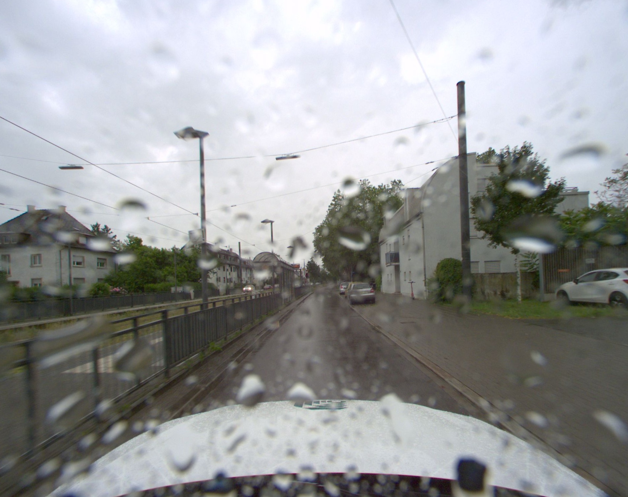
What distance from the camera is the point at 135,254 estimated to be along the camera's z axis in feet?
148

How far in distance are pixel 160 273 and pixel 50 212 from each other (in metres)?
16.8

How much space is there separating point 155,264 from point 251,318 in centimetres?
4220

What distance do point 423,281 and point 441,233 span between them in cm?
332

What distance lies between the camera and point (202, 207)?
688 cm

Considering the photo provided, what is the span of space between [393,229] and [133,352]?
91.1 feet

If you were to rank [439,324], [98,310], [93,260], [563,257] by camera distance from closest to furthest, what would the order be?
[439,324], [563,257], [98,310], [93,260]

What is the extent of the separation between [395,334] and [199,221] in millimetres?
5974

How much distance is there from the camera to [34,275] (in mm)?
37480

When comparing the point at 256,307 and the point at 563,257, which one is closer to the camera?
the point at 256,307

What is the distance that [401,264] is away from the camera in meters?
27.6

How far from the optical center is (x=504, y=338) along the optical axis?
731cm

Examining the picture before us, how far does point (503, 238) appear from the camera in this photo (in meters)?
12.8

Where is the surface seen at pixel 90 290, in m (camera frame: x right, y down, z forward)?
(-18.74, 3.56, 26.55)

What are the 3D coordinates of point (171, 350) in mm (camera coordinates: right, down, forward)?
(-2106, 1493, 4612)

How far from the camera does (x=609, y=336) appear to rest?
676 centimetres

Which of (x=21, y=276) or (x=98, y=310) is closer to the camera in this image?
(x=98, y=310)

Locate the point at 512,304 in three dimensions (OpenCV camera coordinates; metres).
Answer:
(8.19, 2.28, 12.87)

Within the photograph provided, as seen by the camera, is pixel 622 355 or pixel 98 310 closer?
pixel 622 355

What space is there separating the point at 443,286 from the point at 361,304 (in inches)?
220

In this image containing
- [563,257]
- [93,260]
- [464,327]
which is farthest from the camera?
[93,260]

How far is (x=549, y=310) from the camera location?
10.8 meters

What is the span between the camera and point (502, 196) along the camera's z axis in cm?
1264
